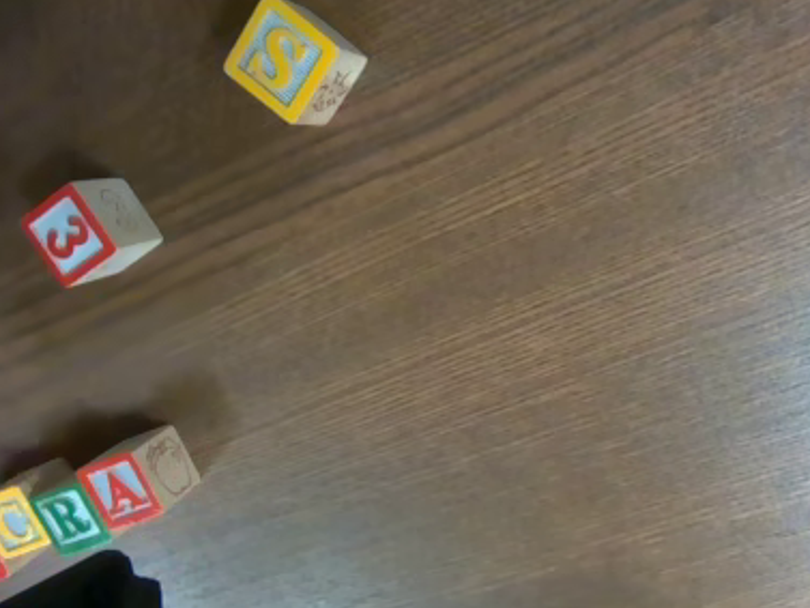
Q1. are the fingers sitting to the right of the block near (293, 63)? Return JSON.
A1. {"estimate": true}

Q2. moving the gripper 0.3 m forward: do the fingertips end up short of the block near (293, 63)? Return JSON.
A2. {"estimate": false}

